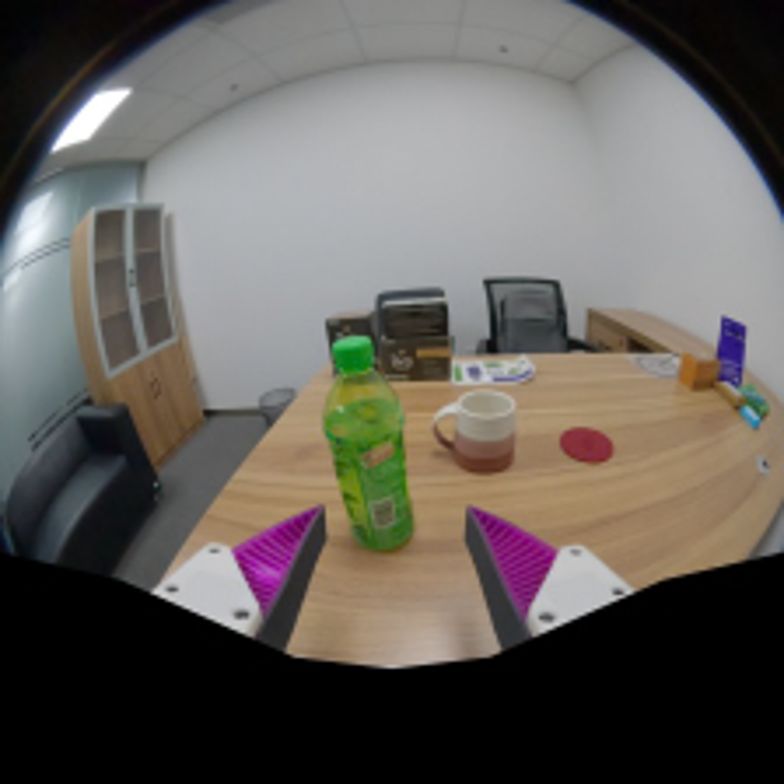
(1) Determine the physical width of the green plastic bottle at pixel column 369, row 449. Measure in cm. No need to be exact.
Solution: 5
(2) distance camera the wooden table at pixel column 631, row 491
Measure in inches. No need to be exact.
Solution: 11
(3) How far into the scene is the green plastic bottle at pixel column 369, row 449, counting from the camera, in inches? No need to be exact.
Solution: 8
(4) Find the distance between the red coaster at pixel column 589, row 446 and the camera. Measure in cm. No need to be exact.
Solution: 36
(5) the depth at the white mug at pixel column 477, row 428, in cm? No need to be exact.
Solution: 33
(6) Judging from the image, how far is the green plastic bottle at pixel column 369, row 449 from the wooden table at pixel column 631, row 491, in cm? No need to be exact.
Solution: 32
